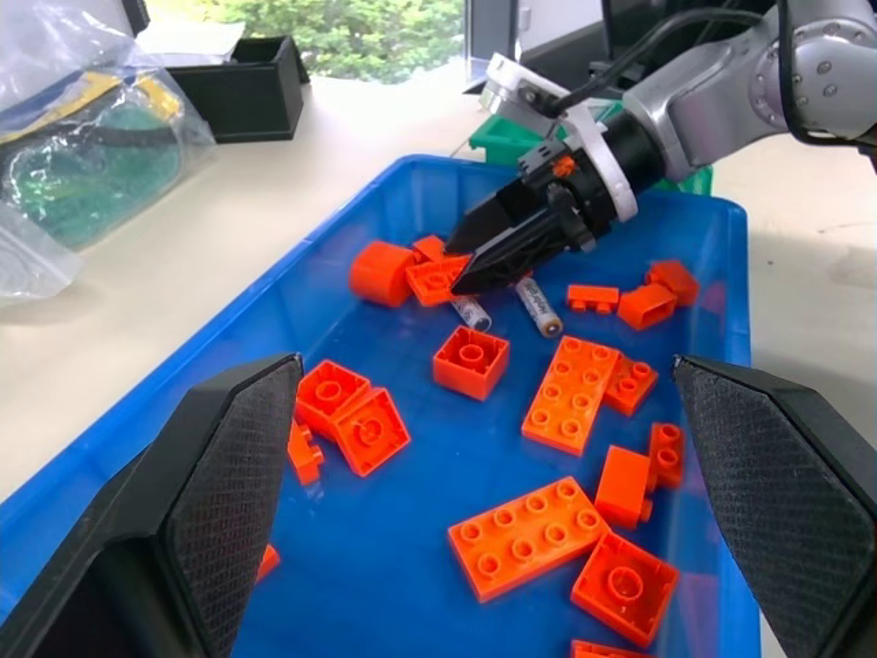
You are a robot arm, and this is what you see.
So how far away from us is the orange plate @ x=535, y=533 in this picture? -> 8.3 in
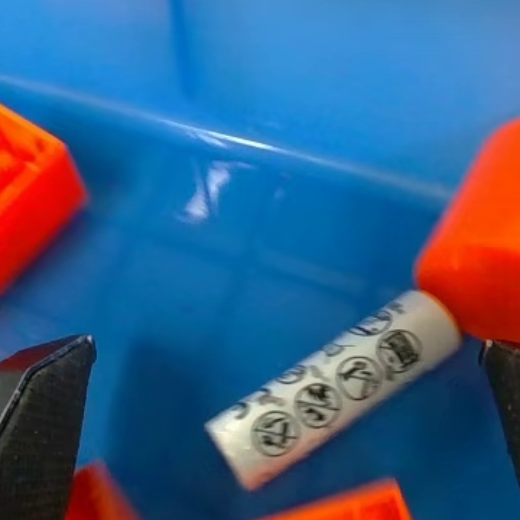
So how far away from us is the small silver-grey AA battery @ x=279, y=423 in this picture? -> 3.9 in
